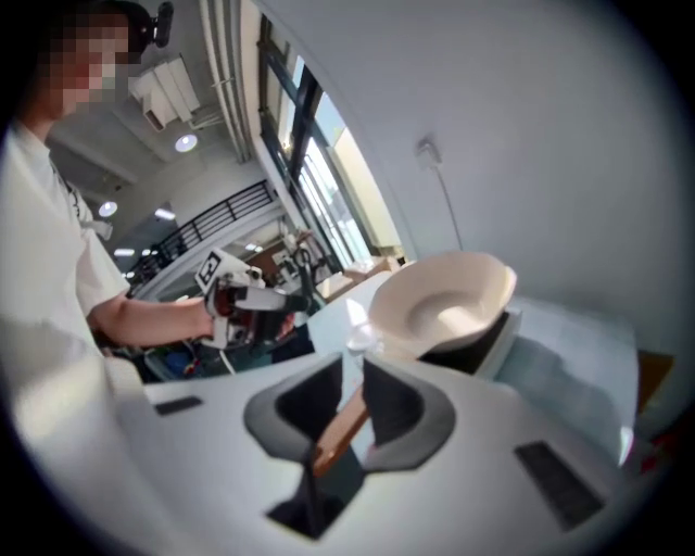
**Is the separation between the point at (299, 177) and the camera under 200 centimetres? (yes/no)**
No

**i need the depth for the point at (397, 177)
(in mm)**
About 741 millimetres

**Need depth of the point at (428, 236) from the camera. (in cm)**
About 78 centimetres

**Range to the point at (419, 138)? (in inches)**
About 20 inches

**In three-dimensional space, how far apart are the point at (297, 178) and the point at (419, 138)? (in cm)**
About 320 centimetres

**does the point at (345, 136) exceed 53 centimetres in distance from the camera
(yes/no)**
Yes

